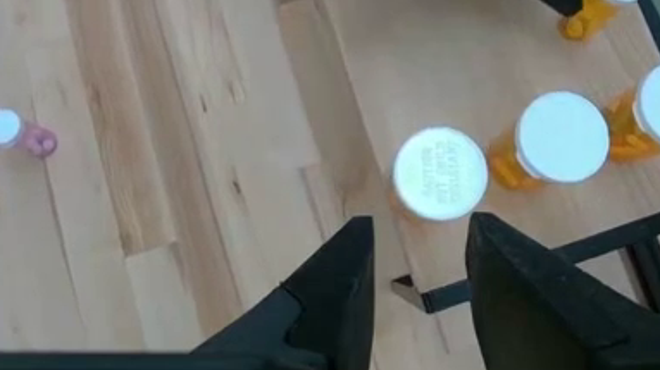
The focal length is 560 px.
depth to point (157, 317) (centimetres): 46.5
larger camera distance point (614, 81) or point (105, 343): point (105, 343)
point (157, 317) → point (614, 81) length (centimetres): 38.1
